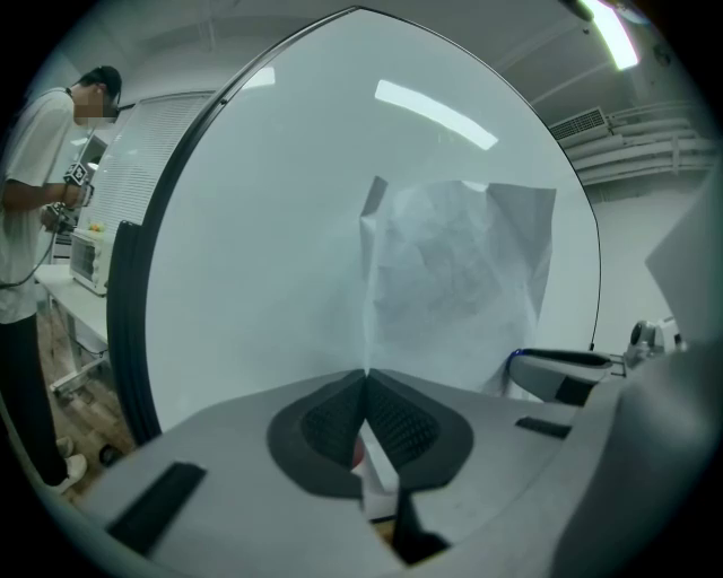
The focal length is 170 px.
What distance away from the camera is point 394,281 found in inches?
4.71

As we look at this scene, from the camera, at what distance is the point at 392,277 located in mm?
119

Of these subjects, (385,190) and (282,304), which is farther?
(385,190)

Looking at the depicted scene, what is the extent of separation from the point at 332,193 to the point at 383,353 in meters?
0.11

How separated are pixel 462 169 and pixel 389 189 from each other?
2.67 inches

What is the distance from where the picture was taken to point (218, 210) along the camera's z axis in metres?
0.08

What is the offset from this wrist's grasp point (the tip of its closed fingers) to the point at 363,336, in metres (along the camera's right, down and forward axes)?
(-0.007, -0.018, 0.008)

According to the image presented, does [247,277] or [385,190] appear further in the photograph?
[385,190]

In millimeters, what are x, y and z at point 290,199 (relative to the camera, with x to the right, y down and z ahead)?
(-40, -50, 86)

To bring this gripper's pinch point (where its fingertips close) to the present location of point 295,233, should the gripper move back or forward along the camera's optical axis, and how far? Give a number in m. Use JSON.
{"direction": "back", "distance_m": 0.023}

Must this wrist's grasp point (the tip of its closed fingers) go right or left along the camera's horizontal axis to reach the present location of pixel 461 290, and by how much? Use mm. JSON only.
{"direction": "right", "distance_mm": 73}

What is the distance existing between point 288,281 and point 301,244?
0.84 inches

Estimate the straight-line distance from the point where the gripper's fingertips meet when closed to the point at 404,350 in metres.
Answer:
0.03

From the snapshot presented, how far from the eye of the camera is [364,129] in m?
0.09

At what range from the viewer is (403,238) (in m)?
0.12

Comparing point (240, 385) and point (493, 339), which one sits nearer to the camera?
point (240, 385)

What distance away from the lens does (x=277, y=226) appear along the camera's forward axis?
0.09 metres

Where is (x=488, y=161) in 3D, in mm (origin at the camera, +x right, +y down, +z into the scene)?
(123, -123, 120)

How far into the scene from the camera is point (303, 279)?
0.09 m

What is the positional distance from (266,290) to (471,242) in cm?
15.3

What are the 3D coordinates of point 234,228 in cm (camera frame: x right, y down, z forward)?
(-7.1, -3.3, 7.9)

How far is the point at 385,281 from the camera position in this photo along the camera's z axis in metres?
0.12

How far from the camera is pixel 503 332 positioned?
0.14m

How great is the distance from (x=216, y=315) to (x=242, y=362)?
0.03 meters

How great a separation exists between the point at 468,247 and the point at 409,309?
71 millimetres
